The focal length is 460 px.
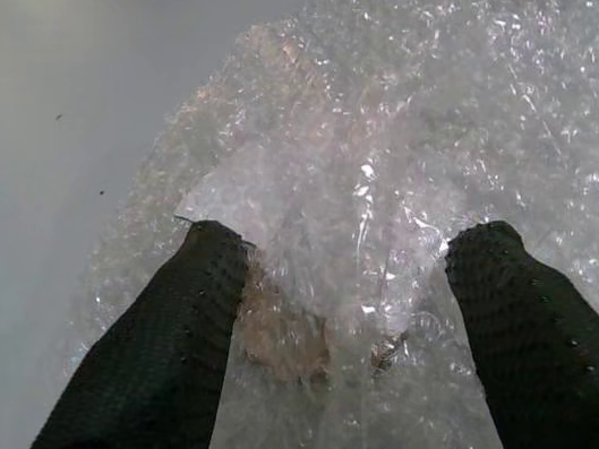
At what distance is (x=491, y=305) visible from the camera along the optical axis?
8.0cm

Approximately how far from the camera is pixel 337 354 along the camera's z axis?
0.319 feet

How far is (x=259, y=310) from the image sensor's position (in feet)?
0.335

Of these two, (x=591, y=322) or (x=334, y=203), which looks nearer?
(x=591, y=322)

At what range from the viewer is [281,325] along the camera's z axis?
0.101 metres

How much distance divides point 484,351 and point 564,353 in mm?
20

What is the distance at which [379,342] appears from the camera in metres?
0.096

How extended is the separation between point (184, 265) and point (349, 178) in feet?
0.158

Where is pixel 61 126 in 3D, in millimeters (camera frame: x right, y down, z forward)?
(-112, -46, 218)

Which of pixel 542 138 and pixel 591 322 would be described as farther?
pixel 542 138

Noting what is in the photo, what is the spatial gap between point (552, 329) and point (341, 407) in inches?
1.88

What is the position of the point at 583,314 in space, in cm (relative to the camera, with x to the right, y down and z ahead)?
(4.1, 1.3, 6.5)

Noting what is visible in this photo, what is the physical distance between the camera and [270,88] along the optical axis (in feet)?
0.461

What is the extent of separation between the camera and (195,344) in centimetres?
6.8

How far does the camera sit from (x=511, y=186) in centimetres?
11.4

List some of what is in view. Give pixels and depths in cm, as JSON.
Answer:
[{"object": "bubble wrap", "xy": [408, 167], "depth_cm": 11.1}]

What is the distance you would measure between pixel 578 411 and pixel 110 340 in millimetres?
64
